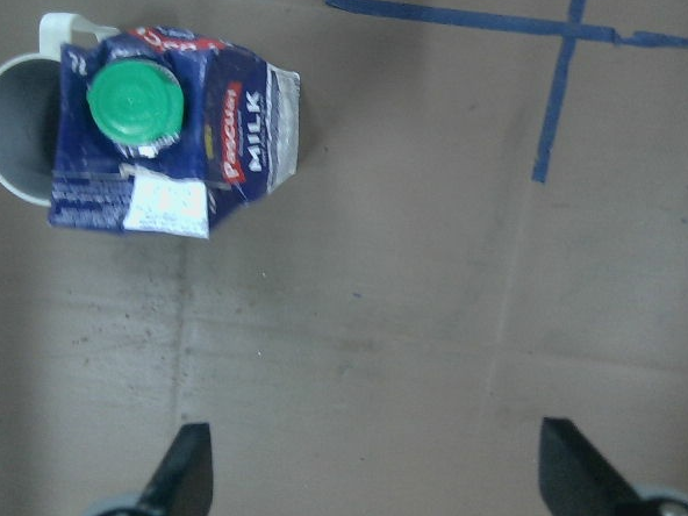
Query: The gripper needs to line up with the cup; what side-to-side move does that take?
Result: Left by 19.9 centimeters.
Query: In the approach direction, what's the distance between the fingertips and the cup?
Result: 17.1 centimeters.
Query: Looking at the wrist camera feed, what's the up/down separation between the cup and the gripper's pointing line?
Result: Up by 10.9 centimeters.
